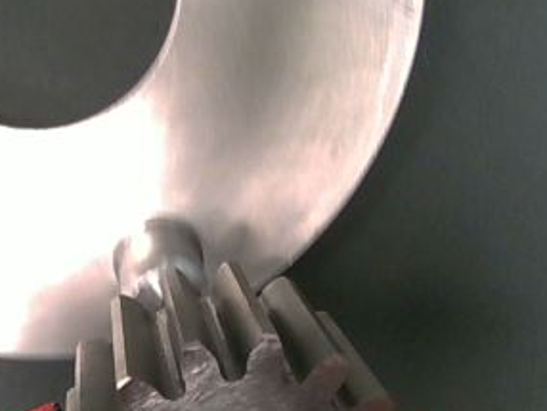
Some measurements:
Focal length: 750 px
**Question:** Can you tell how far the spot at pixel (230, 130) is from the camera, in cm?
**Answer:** Maybe 13.4 centimeters.

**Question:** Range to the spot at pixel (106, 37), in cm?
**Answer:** It's about 13.1 centimeters away.

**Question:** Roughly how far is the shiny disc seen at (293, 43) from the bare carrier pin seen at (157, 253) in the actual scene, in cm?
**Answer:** About 4.4 centimeters apart.

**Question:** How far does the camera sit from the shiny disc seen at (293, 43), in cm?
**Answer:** 13.3 centimeters or so.

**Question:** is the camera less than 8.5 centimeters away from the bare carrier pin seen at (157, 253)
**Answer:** No

